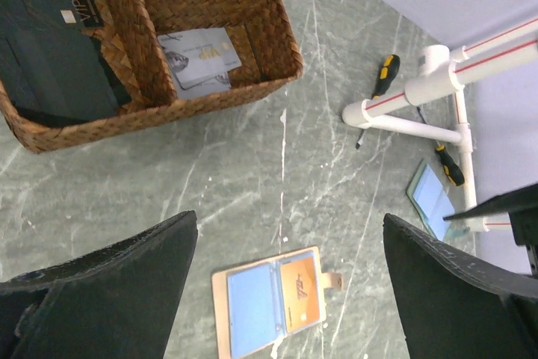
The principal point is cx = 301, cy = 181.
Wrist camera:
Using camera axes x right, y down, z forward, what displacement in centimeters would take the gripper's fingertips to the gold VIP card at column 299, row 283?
(0.3, 11.6, 27.3)

